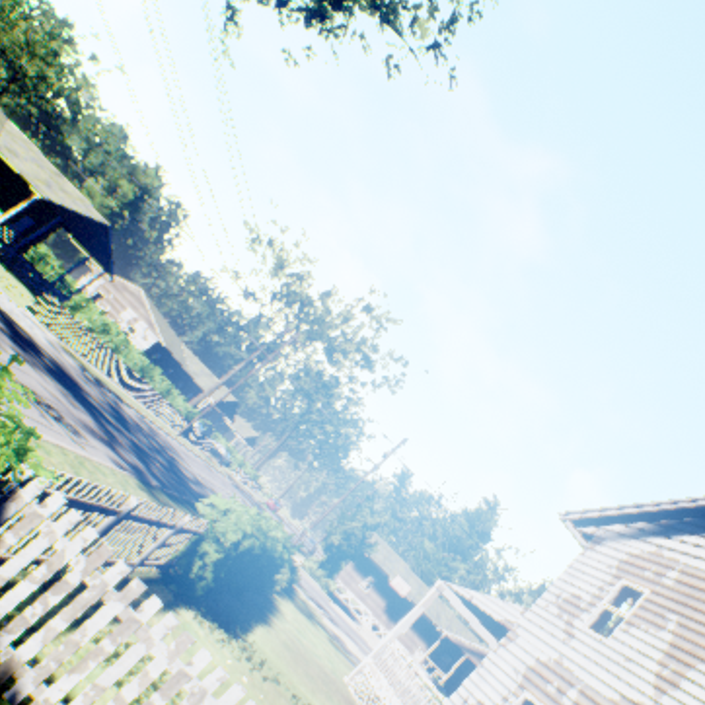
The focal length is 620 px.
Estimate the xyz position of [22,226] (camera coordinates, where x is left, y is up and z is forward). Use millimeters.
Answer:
(22993, 8298, 50305)

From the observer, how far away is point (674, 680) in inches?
408

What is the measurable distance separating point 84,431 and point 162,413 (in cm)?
3208

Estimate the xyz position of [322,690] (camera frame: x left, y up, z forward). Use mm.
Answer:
(735, -8566, 14970)

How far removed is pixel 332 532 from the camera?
4526 centimetres

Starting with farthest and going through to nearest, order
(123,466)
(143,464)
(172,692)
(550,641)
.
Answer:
(143,464) > (123,466) > (550,641) > (172,692)

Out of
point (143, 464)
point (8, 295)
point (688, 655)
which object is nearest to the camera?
point (688, 655)

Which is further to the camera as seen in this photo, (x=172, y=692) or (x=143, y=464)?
(x=143, y=464)

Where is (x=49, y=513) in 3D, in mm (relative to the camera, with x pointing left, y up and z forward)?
(2410, -1361, 5360)

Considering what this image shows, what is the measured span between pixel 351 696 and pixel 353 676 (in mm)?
1154

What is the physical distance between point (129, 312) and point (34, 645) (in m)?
68.2

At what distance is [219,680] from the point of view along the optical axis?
192 inches

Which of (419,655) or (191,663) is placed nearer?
(191,663)

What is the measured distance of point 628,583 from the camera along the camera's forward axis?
13.4 m

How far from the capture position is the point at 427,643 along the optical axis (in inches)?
2131

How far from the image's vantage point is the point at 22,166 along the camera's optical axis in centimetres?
4329

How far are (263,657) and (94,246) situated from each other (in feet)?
135

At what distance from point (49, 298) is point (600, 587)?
27133 millimetres

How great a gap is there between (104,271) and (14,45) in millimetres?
49765

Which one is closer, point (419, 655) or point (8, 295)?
point (8, 295)

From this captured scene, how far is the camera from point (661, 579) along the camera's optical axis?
1279cm

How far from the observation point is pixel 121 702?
4.85 m

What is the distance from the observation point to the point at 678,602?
11.9 m
